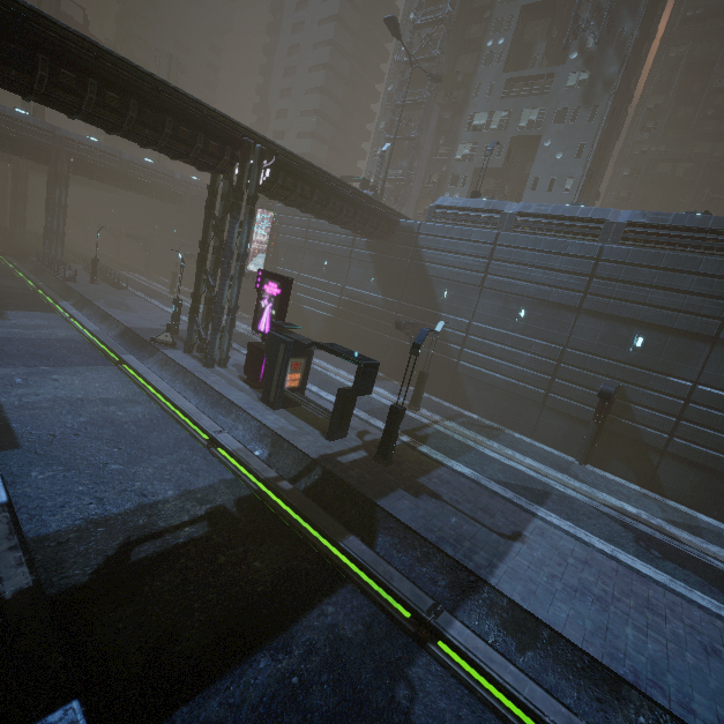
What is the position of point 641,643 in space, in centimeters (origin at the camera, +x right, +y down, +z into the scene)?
(690, 695, 918)

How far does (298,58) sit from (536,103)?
3915cm

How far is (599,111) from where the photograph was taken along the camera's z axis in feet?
106

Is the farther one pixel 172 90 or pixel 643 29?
pixel 643 29

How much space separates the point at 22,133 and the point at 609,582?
55.3 metres

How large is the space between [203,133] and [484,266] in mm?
17596

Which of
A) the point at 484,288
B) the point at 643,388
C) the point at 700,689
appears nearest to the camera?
the point at 700,689

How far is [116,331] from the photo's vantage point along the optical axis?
24.9 m

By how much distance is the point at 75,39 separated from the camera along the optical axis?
1233cm

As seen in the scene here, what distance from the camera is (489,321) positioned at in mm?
24557

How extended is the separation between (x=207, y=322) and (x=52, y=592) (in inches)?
657

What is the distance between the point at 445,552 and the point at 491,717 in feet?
11.6

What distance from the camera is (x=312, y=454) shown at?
14211mm

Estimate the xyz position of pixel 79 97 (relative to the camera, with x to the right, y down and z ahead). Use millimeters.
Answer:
(-10249, -9581, 13301)

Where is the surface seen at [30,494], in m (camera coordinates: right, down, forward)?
(-9.22, 3.70, 10.26)

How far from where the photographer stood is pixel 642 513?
16.6 meters

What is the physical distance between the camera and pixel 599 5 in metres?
32.2

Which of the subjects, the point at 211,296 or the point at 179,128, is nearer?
the point at 179,128

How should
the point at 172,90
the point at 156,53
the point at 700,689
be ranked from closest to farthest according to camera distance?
the point at 700,689
the point at 172,90
the point at 156,53

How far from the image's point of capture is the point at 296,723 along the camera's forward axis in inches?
265

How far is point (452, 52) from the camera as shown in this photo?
39703mm

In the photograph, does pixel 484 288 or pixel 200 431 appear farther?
pixel 484 288

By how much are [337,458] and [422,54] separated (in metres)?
47.2
